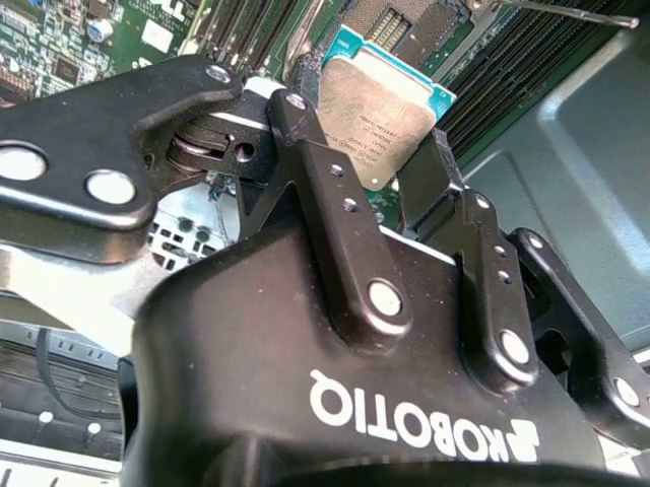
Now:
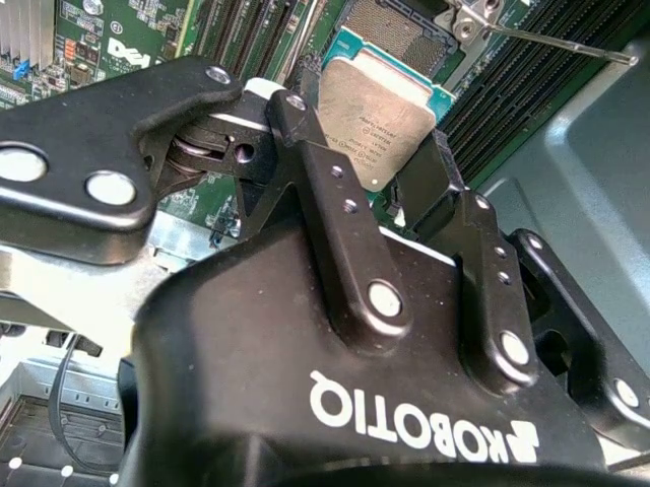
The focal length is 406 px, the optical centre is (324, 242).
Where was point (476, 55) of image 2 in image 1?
[484, 27]
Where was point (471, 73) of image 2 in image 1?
[478, 45]
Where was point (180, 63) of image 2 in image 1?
on the gripper
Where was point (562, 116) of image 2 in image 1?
[555, 95]
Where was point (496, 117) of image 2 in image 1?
[495, 90]
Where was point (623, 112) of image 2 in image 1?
[611, 91]
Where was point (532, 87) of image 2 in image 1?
[531, 64]
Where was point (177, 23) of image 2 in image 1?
out of view
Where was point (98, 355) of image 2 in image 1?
hidden
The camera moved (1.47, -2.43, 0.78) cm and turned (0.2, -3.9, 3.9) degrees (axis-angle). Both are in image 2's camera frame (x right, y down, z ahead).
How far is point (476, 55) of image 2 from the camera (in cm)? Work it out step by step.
Same point in image 1: (484, 27)
Lens distortion: small
With the camera's turn undone = (484, 27) rotated by (-0.2, 3.9, -3.9) degrees = (501, 11)
Parallax in y = 11 - 55 = -44 px
Pixels from centre = 11 - 242 = -231 px
Depth = (focal length * move down - pixels from centre * move ahead) / parallax = (406 * (-2.43) - (-231) * 0.78) / (-44) = (-986.58 - (-180.18)) / (-44) = -806.4 / (-44) = 18.3 cm
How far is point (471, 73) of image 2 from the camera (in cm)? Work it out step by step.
Same point in image 1: (478, 45)
Lens distortion: small
With the camera's turn undone = (478, 45) rotated by (-0.2, 3.9, -3.9) degrees = (496, 30)
Parallax in y = 30 - 73 = -43 px
Pixels from centre = 30 - 242 = -212 px
Depth = (focal length * move down - pixels from centre * move ahead) / parallax = (406 * (-2.43) - (-212) * 0.78) / (-43) = (-986.58 - (-165.36)) / (-43) = -821.22 / (-43) = 19.1 cm
